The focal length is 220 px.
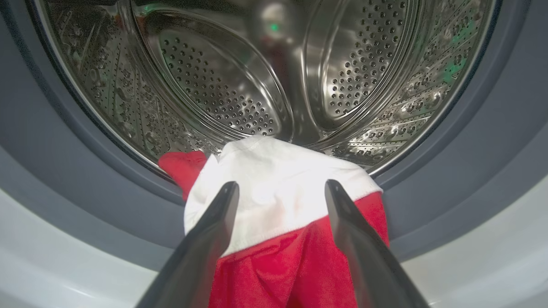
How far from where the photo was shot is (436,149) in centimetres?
14.4

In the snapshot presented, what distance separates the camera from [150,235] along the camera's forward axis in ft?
0.556

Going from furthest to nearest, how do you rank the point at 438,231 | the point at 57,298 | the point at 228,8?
the point at 228,8
the point at 57,298
the point at 438,231

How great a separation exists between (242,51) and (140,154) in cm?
27.6

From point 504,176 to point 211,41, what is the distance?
438 millimetres

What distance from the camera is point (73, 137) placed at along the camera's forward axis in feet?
0.567

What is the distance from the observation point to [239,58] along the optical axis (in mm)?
420

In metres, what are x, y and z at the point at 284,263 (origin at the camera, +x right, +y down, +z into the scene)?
(0.007, 0.071, 0.139)

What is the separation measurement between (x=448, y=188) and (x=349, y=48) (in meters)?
0.338

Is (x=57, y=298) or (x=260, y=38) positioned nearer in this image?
(x=57, y=298)

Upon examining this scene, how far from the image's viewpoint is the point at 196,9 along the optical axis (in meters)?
0.382

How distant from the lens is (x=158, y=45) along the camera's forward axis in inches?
16.77

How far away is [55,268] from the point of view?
0.174m

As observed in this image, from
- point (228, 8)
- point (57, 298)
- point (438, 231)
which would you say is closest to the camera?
point (438, 231)

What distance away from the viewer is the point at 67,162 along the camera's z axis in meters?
0.160

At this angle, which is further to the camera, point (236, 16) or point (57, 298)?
point (236, 16)

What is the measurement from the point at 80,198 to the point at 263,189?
12.9 cm

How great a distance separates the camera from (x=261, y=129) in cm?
47.6

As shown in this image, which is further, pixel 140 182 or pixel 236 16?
pixel 236 16

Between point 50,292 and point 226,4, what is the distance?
0.426m

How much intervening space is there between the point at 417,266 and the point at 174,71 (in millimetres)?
484

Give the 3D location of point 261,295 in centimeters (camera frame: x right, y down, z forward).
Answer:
(-0.8, 8.7, 13.1)

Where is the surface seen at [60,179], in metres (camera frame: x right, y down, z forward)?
(-0.145, 0.017, 0.149)
